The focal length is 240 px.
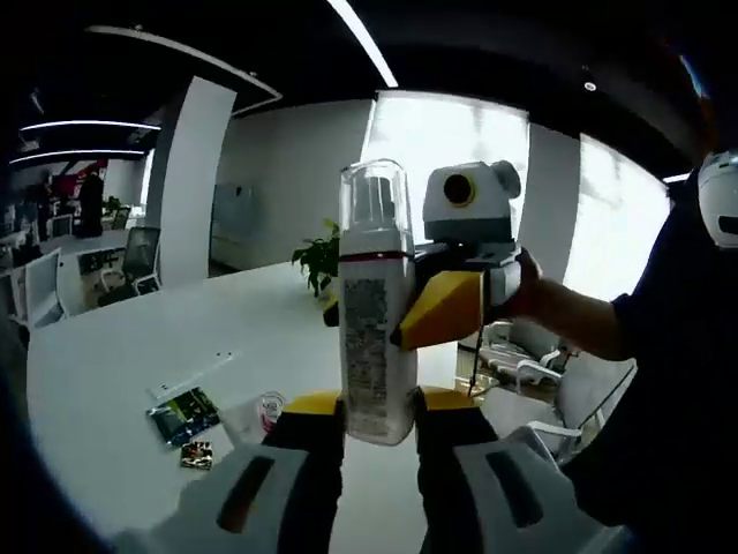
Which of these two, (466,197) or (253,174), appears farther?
(253,174)

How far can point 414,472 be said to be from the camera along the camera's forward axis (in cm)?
33.7

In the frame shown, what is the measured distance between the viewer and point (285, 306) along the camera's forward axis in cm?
95.2

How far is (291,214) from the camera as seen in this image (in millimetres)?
2788

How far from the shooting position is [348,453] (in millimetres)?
367

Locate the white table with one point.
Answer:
[115, 369]

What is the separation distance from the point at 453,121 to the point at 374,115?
904 millimetres

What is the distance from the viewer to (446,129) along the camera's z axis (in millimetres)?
2137

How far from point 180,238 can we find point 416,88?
313.0cm

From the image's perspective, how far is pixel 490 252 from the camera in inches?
6.10

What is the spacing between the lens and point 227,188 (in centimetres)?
293.3

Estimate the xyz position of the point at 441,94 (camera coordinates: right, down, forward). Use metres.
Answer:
(0.721, -1.951, 1.985)

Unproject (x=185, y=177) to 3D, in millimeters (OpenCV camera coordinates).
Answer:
(-2076, -1098, 1910)

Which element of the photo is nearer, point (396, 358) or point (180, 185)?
point (396, 358)

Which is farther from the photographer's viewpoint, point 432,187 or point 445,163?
point 445,163

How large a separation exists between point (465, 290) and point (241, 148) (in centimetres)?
396.7

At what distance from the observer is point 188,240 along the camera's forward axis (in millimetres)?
2215

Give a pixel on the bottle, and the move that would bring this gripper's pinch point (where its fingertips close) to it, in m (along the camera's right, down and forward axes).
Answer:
[376, 317], offset (0.004, -0.036, -0.037)

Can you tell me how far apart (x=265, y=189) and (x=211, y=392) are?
301.4 cm
